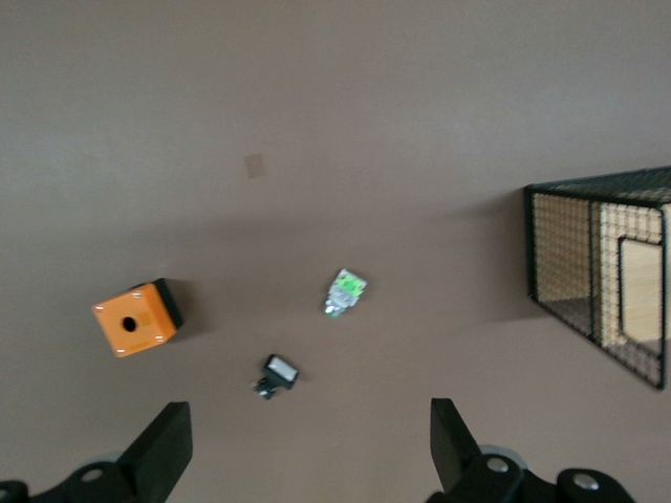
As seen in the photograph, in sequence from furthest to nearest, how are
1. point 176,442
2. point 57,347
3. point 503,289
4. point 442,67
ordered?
point 57,347, point 503,289, point 442,67, point 176,442

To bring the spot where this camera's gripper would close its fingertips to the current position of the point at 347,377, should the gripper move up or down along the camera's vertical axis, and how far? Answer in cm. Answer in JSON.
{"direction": "down", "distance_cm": 11.8}

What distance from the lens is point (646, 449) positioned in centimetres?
60.9

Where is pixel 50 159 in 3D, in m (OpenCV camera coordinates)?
(-0.392, -0.131, 0.549)

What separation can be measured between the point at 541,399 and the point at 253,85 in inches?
23.66

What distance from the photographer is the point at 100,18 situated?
1.669 ft

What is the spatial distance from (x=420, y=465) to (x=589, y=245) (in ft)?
1.389

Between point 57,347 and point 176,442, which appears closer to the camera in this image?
point 176,442

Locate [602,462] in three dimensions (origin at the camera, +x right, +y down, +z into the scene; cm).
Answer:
(40.3, 31.6, 61.6)

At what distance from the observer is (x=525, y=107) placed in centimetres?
51.4

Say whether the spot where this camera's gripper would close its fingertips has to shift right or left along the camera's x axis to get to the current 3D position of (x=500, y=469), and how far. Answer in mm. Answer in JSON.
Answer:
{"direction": "right", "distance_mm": 51}

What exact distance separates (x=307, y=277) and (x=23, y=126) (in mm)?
431

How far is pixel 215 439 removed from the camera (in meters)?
0.631

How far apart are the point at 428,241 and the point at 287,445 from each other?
38.1cm

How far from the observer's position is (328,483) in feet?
2.105

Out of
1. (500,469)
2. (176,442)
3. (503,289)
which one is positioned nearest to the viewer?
(500,469)

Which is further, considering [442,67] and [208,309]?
[208,309]

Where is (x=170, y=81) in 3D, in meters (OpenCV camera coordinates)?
(-0.218, -0.226, 0.522)

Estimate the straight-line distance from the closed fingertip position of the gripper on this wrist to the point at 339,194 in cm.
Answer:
40.8

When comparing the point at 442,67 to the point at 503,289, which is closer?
the point at 442,67

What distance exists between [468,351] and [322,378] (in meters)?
0.216

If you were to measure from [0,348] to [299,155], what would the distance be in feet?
1.771

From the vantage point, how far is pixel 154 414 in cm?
62.6

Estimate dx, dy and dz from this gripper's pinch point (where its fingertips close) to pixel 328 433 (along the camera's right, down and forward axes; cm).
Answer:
(-0.5, 21.0, 45.8)

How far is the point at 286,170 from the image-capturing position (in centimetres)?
54.1

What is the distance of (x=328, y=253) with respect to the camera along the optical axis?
0.562m

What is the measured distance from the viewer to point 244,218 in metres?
0.556
